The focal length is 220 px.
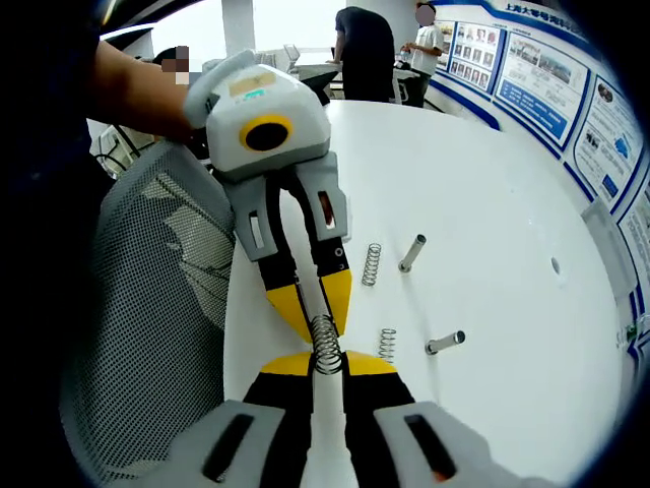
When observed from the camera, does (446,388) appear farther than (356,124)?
No

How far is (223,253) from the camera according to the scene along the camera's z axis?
0.28 metres

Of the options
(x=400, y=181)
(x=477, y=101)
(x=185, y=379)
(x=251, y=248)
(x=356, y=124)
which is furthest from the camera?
(x=477, y=101)

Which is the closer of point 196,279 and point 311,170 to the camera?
point 311,170

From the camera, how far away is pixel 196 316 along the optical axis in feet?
0.67

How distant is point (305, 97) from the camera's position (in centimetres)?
8.5

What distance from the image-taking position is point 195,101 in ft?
0.27

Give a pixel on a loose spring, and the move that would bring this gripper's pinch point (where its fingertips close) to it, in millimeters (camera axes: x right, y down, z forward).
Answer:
(372, 263), offset (48, -46, 129)

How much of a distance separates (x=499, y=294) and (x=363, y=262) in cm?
20.7

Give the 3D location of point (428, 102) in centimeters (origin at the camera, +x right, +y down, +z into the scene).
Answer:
(184.2, -276.0, 296.5)

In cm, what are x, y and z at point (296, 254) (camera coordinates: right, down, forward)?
(-4.0, 0.5, 26.0)

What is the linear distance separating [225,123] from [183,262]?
190mm

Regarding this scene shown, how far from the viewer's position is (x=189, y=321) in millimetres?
192

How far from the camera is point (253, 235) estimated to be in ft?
0.46

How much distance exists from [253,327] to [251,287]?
0.160ft

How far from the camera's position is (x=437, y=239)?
0.28 metres

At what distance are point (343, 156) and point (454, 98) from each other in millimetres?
3385

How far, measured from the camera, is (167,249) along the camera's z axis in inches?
7.41
